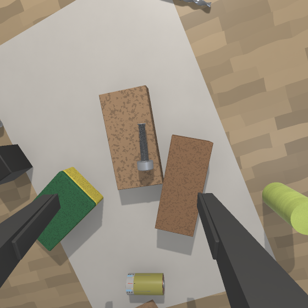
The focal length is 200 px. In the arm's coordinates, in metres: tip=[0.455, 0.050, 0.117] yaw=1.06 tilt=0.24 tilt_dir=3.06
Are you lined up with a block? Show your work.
Block: at (12, 163)
Where the gripper would land: (149, 168)
Error right in the image ≈ -0.181 m
Error up in the image ≈ 0.003 m
Image right, in the arm's axes = (cos(yaw), sin(yaw)) = (cos(1.06), sin(1.06)) = (0.489, 0.872)
Image up, in the arm's axes = (-sin(yaw), cos(yaw)) = (-0.872, 0.489)
Move = error right · image right + error up · image up = -0.181 · (0.489, 0.872) + 0.003 · (-0.872, 0.489) = (-0.091, -0.156) m
Target = tip + move = (0.455, 0.050) + (-0.091, -0.156) = (0.364, -0.106) m
Length of the move = √((-0.091)² + (-0.156)²) = 0.181 m
Lined up (within 0.02 m)? 0.181 ≥ 0.02, so no
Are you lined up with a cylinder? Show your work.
Cylinder: at (287, 205)
Where the gripper would land: (149, 168)
Error right in the image ≈ 0.142 m
Error up in the image ≈ -0.032 m
Image right, in the arm's axes = (cos(yaw), sin(yaw)) = (cos(1.06), sin(1.06)) = (0.489, 0.872)
Image up, in the arm's axes = (-sin(yaw), cos(yaw)) = (-0.872, 0.489)
Move = error right · image right + error up · image up = 0.142 · (0.489, 0.872) + (-0.032) · (-0.872, 0.489) = (0.097, 0.108) m
Target = tip + move = (0.455, 0.050) + (0.097, 0.108) = (0.552, 0.158) m
Length of the move = √(0.097² + 0.108²) = 0.145 m
Lined up (within 0.02 m)? 0.145 ≥ 0.02, so no
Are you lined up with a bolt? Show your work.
Bolt: at (144, 160)
Where the gripper would land: (149, 168)
Error right in the image ≈ -0.006 m
Error up in the image ≈ 0.008 m
Image right, in the arm's axes = (cos(yaw), sin(yaw)) = (cos(1.06), sin(1.06)) = (0.489, 0.872)
Image up, in the arm's axes = (-sin(yaw), cos(yaw)) = (-0.872, 0.489)
Move = error right · image right + error up · image up = -0.006 · (0.489, 0.872) + 0.008 · (-0.872, 0.489) = (-0.010, -0.001) m
Target = tip + move = (0.455, 0.050) + (-0.010, -0.001) = (0.445, 0.049) m
Length of the move = √((-0.010)² + (-0.001)²) = 0.010 m
Lined up (within 0.02 m)? 0.010 < 0.02, so yes
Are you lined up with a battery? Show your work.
Battery: at (145, 283)
Where the gripper would land: (149, 168)
Error right in the image ≈ -0.009 m
Error up in the image ≈ -0.161 m
Image right, in the arm's axes = (cos(yaw), sin(yaw)) = (cos(1.06), sin(1.06)) = (0.489, 0.872)
Image up, in the arm's axes = (-sin(yaw), cos(yaw)) = (-0.872, 0.489)
Move = error right · image right + error up · image up = -0.009 · (0.489, 0.872) + (-0.161) · (-0.872, 0.489) = (0.136, -0.087) m
Target = tip + move = (0.455, 0.050) + (0.136, -0.087) = (0.591, -0.037) m
Length of the move = √(0.136² + (-0.087)²) = 0.161 m
Lined up (within 0.02 m)? 0.161 ≥ 0.02, so no
